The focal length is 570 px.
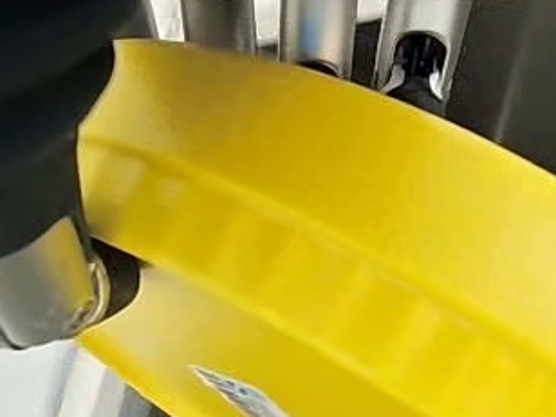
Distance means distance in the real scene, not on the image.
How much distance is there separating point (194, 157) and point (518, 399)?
0.059m

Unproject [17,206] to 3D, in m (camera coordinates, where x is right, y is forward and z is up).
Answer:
(-0.033, 0.071, 0.000)

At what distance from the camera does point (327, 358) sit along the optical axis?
0.084 metres

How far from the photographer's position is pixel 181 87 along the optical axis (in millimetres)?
101

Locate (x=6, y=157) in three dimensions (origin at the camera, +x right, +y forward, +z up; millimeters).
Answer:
(-30, 61, 6)

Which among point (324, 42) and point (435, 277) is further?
point (324, 42)

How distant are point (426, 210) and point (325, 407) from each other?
0.065 m

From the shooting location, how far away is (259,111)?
0.310 ft

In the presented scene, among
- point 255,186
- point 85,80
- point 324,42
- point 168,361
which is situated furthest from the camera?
point 168,361

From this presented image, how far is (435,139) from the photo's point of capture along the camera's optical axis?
92 mm

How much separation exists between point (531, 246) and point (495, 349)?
0.017 m

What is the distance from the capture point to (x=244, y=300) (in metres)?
0.090

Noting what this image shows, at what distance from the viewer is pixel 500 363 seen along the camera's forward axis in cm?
7.9

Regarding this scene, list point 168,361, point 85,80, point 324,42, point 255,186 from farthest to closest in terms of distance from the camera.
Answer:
point 168,361 → point 324,42 → point 255,186 → point 85,80

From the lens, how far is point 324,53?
0.139m

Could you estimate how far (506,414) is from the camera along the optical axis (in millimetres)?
79

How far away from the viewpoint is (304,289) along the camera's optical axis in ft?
0.284

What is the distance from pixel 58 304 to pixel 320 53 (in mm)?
84

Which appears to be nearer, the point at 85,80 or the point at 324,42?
the point at 85,80

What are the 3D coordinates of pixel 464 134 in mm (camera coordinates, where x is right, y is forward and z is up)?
(31, 96, 13)

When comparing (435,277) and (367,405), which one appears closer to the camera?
(435,277)
